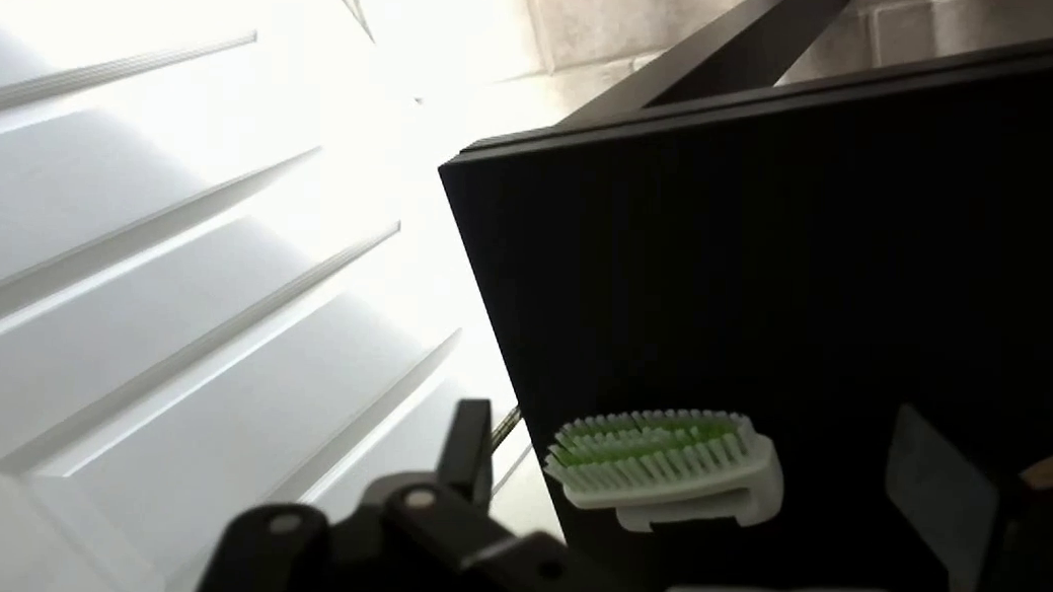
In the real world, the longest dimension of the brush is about 4.0 inches.
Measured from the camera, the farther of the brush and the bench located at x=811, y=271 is the brush.
